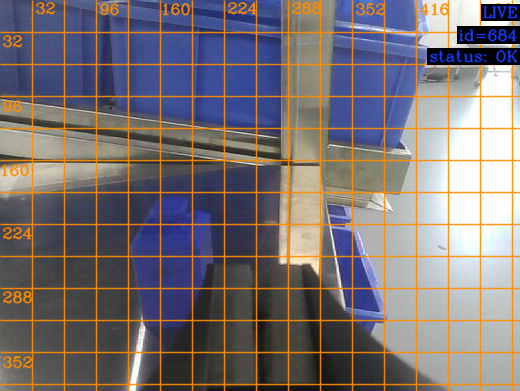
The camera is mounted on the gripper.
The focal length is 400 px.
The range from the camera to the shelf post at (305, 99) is 48.0 centimetres.
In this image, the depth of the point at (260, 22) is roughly 51.8 centimetres.
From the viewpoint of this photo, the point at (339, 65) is 53.4 centimetres away.
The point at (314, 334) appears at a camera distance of 8.4 centimetres.
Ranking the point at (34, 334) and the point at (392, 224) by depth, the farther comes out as the point at (392, 224).
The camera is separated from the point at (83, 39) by 60.0 centimetres.
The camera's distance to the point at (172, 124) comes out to 58.5 centimetres.
